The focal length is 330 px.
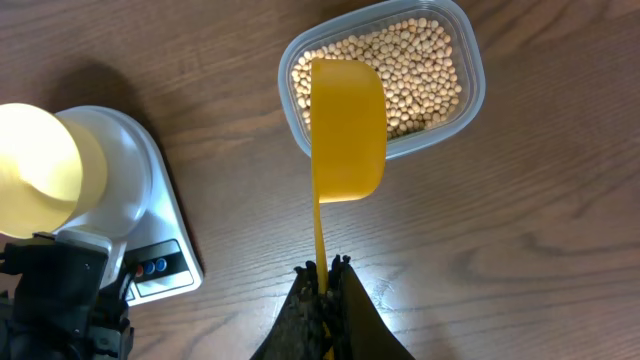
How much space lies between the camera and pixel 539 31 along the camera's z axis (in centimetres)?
31.4

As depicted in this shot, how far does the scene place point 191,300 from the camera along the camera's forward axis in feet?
1.211

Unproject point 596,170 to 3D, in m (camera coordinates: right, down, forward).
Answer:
(0.279, -0.008, 0.320)

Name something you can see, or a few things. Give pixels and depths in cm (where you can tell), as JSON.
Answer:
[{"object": "scoop", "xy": [348, 130]}, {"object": "clear tub", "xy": [471, 95]}, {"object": "beans", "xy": [420, 69], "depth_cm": 27.7}]

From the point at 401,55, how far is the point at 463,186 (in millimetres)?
149

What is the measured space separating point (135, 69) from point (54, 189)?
0.492 ft

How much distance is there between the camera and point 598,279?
32.9cm

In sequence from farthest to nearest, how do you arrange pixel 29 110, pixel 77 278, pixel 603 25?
pixel 603 25 > pixel 29 110 > pixel 77 278

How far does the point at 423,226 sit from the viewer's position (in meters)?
0.340

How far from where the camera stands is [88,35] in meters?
0.352

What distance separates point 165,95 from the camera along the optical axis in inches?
13.80

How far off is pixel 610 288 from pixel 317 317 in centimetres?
40.4

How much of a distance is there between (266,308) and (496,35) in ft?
1.222

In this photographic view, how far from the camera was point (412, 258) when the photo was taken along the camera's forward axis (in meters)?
0.344

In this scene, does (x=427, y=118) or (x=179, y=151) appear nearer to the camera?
(x=427, y=118)

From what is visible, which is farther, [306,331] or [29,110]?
[29,110]

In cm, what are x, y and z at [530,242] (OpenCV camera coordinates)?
(22.0, 6.6, 33.2)

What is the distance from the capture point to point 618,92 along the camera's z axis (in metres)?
0.312
